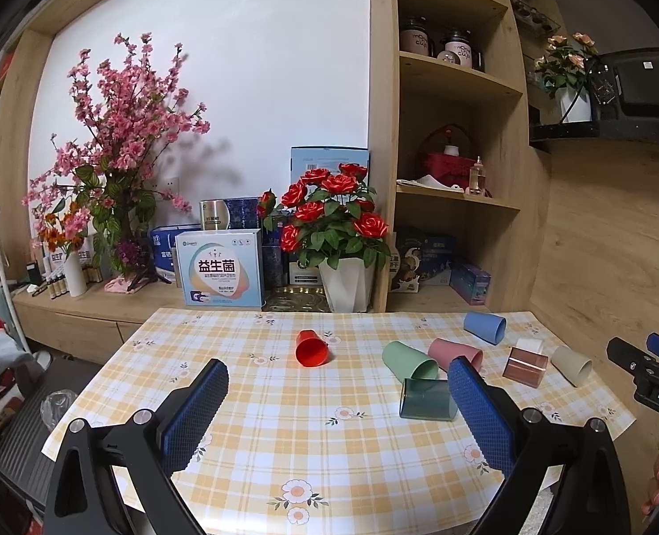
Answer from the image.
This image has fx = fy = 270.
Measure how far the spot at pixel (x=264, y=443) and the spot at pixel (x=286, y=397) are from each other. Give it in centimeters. Approximately 10.9cm.
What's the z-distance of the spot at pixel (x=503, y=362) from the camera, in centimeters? Approximately 51.6cm.
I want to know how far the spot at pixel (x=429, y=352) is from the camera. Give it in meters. Approximately 0.526m.
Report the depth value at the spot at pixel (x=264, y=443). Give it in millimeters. Approximately 341mm.
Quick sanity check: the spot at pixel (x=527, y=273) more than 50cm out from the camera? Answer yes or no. Yes.
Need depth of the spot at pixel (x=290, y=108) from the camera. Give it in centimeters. Approximately 91.3cm.
